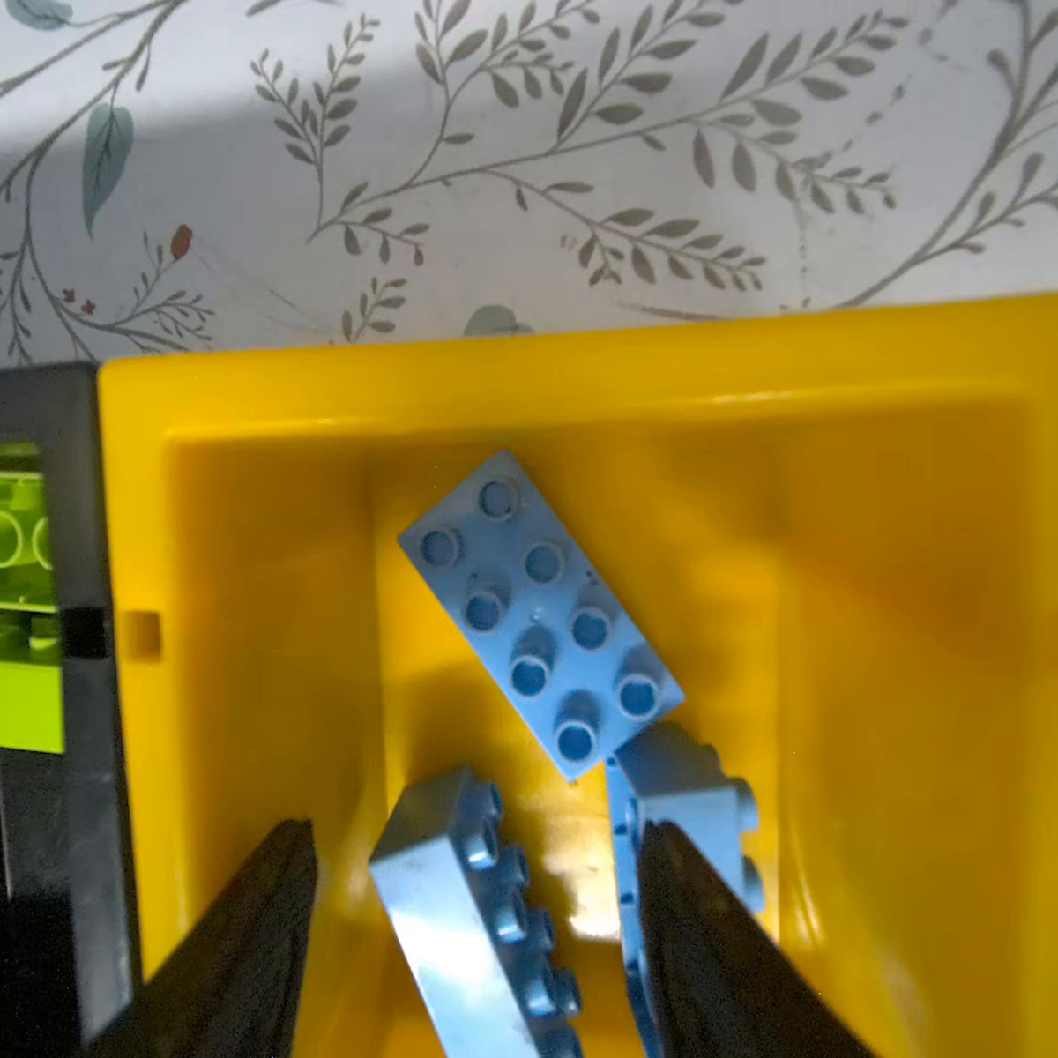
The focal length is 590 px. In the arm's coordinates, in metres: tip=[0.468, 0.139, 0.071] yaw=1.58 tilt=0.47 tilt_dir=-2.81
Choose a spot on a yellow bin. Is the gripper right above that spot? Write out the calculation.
Yellow bin: pixel (923, 519)
Where the gripper would land: (522, 729)
Gap right in the picture ≈ 0.060 m
Gap up in the picture ≈ 0.051 m
Picture right, in the arm's axes = (cos(yaw), sin(yaw)) = (cos(1.58), sin(1.58)) = (-0.009, 1.000)
Picture up, in the arm's axes = (-sin(yaw), cos(yaw)) = (-1.000, -0.009)
Move = gap right × picture right + gap up × picture up = 0.060 × (-0.009, 1.000) + 0.051 × (-1.000, -0.009) = (-0.052, 0.060) m
New position = tip + move = (0.468, 0.139) + (-0.052, 0.060) = (0.416, 0.199) m
Distance to move = √((-0.052)² + 0.060²) = 0.079 m
Lined up (within 0.02 m)? 0.079 ≥ 0.02, so no
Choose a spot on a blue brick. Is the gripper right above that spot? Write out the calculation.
Blue brick: pixel (558, 644)
Where the gripper would land: (522, 729)
Gap right in the picture ≈ 0.010 m
Gap up in the picture ≈ 0.025 m
Picture right, in the arm's axes = (cos(yaw), sin(yaw)) = (cos(1.58), sin(1.58)) = (-0.009, 1.000)
Picture up, in the arm's axes = (-sin(yaw), cos(yaw)) = (-1.000, -0.009)
Move = gap right × picture right + gap up × picture up = 0.010 × (-0.009, 1.000) + 0.025 × (-1.000, -0.009) = (-0.025, 0.010) m
New position = tip + move = (0.468, 0.139) + (-0.025, 0.010) = (0.443, 0.149) m
Distance to move = √((-0.025)² + 0.010²) = 0.027 m
Lined up (within 0.02 m)? 0.027 ≥ 0.02, so no
